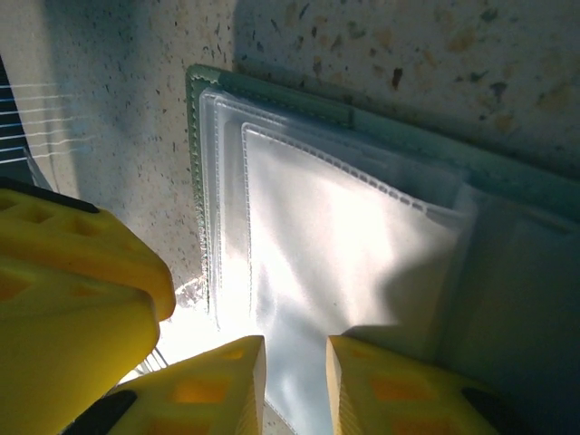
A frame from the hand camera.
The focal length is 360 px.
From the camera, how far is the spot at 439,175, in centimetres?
6.1 cm.
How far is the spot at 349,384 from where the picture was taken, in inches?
2.6 in.
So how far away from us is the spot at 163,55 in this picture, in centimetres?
12.8 cm.
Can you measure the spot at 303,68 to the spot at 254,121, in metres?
0.019 m.
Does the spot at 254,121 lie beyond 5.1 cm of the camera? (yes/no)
Yes.
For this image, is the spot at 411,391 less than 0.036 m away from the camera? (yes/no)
No.
